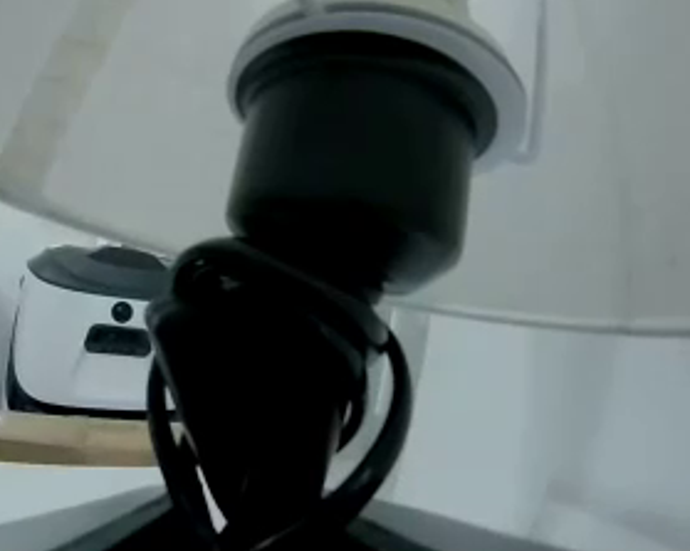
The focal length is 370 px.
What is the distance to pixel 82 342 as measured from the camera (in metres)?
0.731

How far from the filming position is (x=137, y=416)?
0.786 metres

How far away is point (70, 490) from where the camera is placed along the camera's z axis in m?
0.283

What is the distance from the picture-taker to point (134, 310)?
0.810 meters

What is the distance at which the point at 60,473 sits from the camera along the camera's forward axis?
306 mm

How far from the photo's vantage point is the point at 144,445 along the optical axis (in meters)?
0.591

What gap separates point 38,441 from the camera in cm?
47.0

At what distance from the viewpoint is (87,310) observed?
0.742 metres
